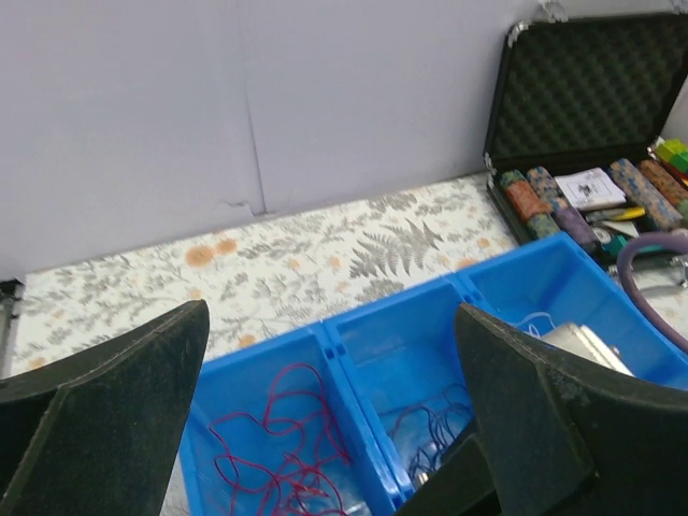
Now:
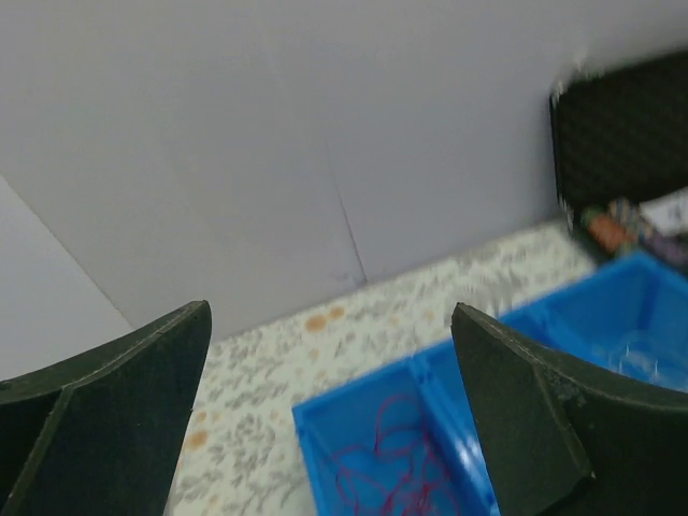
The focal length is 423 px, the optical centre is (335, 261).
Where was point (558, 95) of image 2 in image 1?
[517, 31]
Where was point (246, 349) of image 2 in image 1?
[106, 280]
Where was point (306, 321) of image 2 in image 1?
[188, 252]
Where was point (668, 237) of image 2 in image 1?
[577, 210]
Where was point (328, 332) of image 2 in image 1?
[214, 269]
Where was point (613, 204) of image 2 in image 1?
[533, 170]
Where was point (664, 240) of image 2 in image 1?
[576, 214]
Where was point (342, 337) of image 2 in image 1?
[231, 276]
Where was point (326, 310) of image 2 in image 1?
[213, 240]
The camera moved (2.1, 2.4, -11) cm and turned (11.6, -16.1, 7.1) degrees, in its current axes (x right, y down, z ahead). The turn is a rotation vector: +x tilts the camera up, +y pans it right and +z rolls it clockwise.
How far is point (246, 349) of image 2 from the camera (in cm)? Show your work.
Same point in image 1: (106, 280)
Lens distortion: small
Without the rotation = (106, 280) rotated by (-11.6, 16.1, -7.1) degrees = (246, 381)
Parallax in y = 381 - 349 = 32 px
Pixels from centre = 381 - 261 = 120 px
Depth = (focal length · move down - pixels from centre · move ahead) / parallax = (423 · 2.4 - 120 · (-11)) / 32 = (1015.2 - (-1320)) / 32 = 2335.2 / 32 = 73.0 cm
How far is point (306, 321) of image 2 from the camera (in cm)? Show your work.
Same point in image 1: (188, 252)
Lens distortion: small
Without the rotation = (188, 252) rotated by (-11.6, 16.1, -7.1) degrees = (316, 347)
Parallax in y = 347 - 321 = 26 px
Pixels from centre = 347 - 261 = 86 px
Depth = (focal length · move down - pixels from centre · move ahead) / parallax = (423 · 2.4 - 86 · (-11)) / 26 = (1015.2 - (-946)) / 26 = 1961.2 / 26 = 75.4 cm
